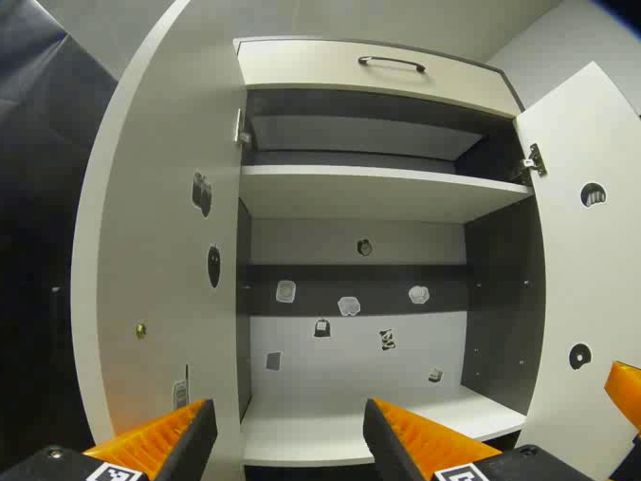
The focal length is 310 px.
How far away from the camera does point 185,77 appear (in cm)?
16.2

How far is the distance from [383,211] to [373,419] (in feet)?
1.53

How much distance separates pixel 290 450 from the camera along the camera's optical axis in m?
0.35

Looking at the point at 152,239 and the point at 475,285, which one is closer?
the point at 152,239

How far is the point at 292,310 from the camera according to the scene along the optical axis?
0.57 meters

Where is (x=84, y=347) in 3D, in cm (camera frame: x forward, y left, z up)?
(8.3, 8.9, -4.4)

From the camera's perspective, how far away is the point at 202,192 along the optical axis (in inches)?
8.57

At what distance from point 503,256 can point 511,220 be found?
0.260 ft

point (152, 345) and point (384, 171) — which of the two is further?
point (384, 171)

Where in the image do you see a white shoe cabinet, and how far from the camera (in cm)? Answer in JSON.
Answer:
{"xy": [382, 199], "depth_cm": 48.6}

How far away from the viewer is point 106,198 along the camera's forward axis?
9.5 centimetres

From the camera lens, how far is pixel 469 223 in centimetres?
61.6

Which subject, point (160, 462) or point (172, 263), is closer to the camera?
point (160, 462)

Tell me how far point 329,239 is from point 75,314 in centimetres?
53.0

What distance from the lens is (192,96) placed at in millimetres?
181

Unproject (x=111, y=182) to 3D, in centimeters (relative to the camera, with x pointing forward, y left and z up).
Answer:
(9.7, 8.1, 2.8)

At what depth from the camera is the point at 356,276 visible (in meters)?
0.60

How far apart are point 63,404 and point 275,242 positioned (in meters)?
0.67
